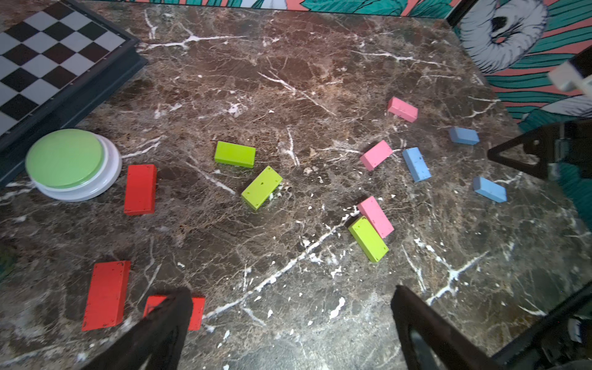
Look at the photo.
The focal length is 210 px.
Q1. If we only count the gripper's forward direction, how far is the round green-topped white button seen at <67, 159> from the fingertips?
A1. Around 0.16 meters.

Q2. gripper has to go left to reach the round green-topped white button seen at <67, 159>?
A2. Yes.

